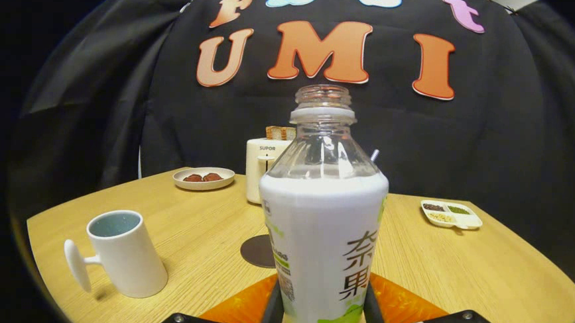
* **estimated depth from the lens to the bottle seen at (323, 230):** 7.6 cm
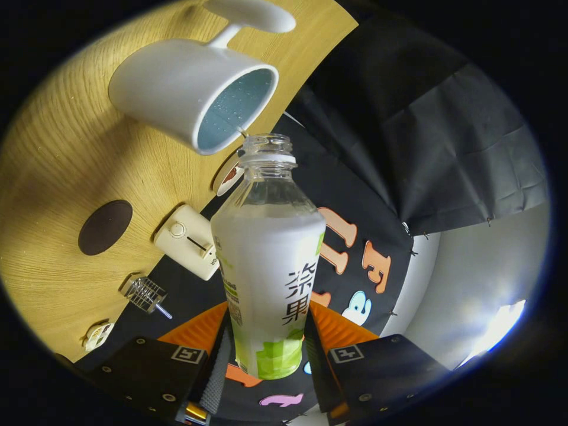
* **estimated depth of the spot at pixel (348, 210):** 93.6 cm
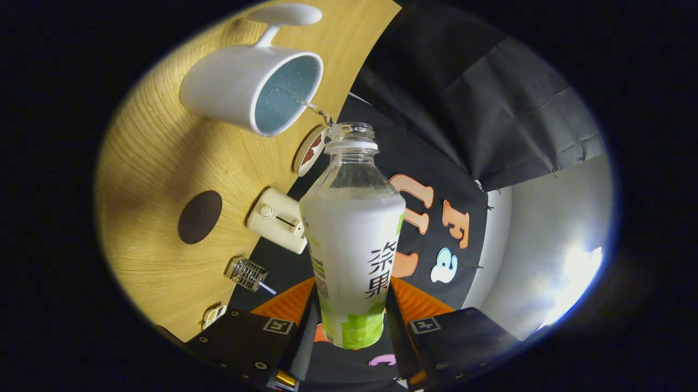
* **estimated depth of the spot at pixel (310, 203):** 8.2 cm
